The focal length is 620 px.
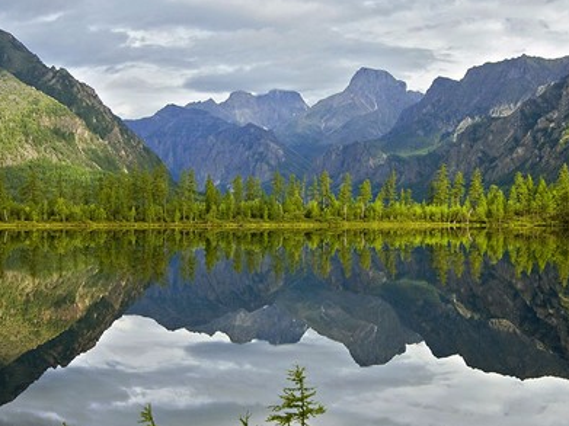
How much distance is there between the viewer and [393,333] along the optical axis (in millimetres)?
46842

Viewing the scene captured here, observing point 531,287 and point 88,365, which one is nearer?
point 88,365

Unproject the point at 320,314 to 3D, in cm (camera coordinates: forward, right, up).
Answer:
(5507, 326, -911)

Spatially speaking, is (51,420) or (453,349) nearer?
(51,420)

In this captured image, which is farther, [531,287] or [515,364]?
[531,287]

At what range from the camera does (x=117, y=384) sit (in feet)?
102

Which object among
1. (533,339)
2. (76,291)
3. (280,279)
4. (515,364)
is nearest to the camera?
(515,364)

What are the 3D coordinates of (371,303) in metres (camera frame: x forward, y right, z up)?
(62.00, 8.80, -9.12)

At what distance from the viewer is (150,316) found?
5426 cm

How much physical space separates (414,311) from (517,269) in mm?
28106

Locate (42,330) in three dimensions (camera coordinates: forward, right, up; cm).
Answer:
(4525, -1722, -847)

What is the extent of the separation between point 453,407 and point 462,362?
1054 centimetres

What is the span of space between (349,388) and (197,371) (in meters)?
9.37

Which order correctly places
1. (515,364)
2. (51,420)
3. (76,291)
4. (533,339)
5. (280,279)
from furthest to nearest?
(280,279), (76,291), (533,339), (515,364), (51,420)

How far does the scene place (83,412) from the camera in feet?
85.6

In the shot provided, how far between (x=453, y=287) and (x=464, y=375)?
1388 inches

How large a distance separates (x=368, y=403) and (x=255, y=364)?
34.7 feet

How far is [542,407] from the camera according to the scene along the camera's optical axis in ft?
87.4

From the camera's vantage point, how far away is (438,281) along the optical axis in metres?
71.7

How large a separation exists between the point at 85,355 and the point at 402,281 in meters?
44.5

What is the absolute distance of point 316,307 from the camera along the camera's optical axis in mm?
58089

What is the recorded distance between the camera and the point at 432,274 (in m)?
77.9

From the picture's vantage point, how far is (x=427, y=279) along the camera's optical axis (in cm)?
7327
